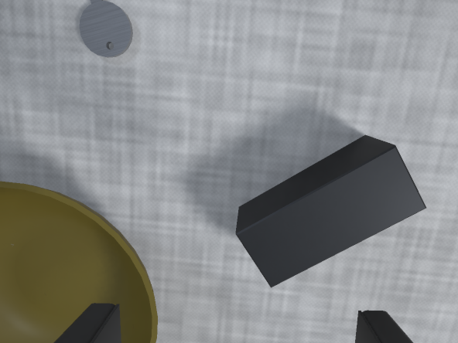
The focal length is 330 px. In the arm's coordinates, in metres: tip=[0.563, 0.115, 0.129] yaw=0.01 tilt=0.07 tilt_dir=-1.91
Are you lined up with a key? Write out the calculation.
Key: pixel (104, 24)
Where the gripper would land: (243, 245)
Offset right in the picture: about -0.075 m
Offset up in the picture: about 0.104 m
Picture right, in the arm's axes = (cos(yaw), sin(yaw)) = (cos(0.01), sin(0.01)) = (1.000, 0.010)
Picture up, in the arm's axes = (-sin(yaw), cos(yaw)) = (-0.010, 1.000)
Move = offset right * picture right + offset up * picture up = -0.075 * (1.000, 0.010) + 0.104 * (-0.010, 1.000) = (-0.076, 0.103) m
Goal = tip + move = (0.563, 0.115) + (-0.076, 0.103) = (0.487, 0.218) m
Length of the move = sqrt((-0.076)^2 + 0.103^2) = 0.128 m
Lined up (within 0.02 m)? 0.128 >= 0.02, so no
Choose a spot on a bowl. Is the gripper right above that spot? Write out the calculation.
Bowl: pixel (45, 283)
Where the gripper would land: (243, 245)
Offset right in the picture: about -0.126 m
Offset up in the picture: about -0.050 m
Picture right, in the arm's axes = (cos(yaw), sin(yaw)) = (cos(0.01), sin(0.01)) = (1.000, 0.010)
Picture up, in the arm's axes = (-sin(yaw), cos(yaw)) = (-0.010, 1.000)
Move = offset right * picture right + offset up * picture up = -0.126 * (1.000, 0.010) + (-0.050) * (-0.010, 1.000) = (-0.126, -0.051) m
Goal = tip + move = (0.563, 0.115) + (-0.126, -0.051) = (0.437, 0.064) m
Length of the move = sqrt((-0.126)^2 + (-0.051)^2) = 0.136 m
Lined up (within 0.02 m)? 0.136 >= 0.02, so no
